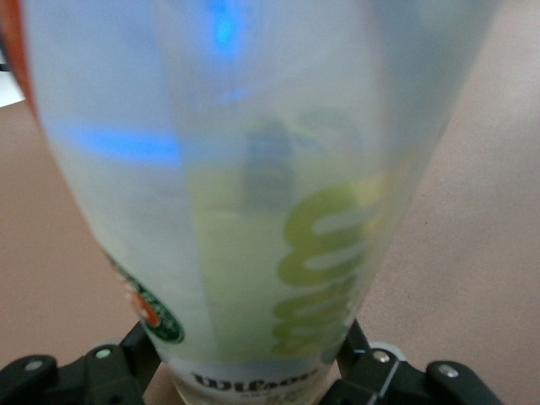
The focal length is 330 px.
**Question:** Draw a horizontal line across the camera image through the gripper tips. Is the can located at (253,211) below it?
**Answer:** No.

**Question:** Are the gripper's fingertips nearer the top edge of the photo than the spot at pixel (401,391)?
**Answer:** Yes.

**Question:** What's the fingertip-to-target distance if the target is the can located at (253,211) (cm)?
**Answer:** 12.1cm.

